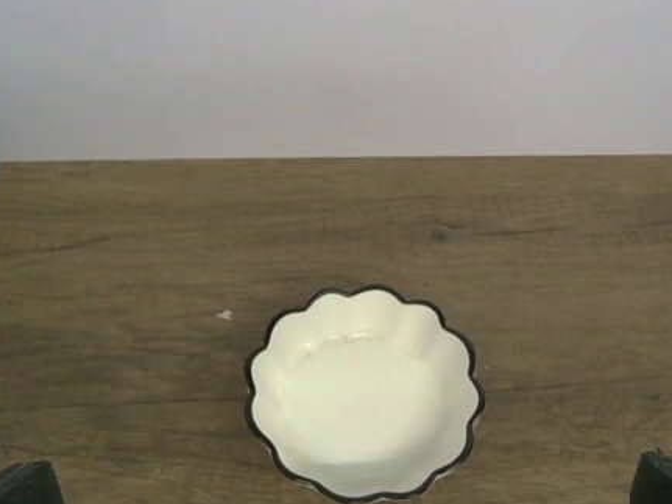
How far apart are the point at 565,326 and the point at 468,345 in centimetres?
10.6

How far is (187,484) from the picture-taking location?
0.366 metres

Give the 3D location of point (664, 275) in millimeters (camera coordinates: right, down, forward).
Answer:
(254, 18, 466)

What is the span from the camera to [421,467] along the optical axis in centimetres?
34.6

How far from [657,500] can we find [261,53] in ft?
1.424

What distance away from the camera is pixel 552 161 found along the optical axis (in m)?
0.544

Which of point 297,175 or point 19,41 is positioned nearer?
point 19,41

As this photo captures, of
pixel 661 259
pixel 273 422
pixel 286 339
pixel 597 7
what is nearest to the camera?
pixel 273 422

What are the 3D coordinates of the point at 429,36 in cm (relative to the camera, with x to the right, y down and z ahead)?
(6.9, -15.9, 45.5)

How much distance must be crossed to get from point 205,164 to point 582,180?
0.329 meters

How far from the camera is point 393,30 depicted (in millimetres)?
451

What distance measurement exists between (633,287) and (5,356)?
459mm

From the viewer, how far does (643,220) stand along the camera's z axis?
1.645 ft

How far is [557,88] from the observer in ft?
1.621

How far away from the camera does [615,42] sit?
0.463 metres

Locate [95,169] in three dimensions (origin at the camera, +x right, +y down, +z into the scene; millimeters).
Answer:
(-209, -72, 536)

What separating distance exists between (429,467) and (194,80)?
334 millimetres

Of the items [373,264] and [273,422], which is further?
[373,264]

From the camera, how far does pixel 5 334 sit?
43.1cm

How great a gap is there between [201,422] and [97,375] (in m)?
0.082

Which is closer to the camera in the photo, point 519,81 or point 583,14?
point 583,14

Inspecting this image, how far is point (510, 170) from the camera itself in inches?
21.14

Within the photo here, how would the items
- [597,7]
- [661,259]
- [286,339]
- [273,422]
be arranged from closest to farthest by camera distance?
[273,422]
[286,339]
[597,7]
[661,259]
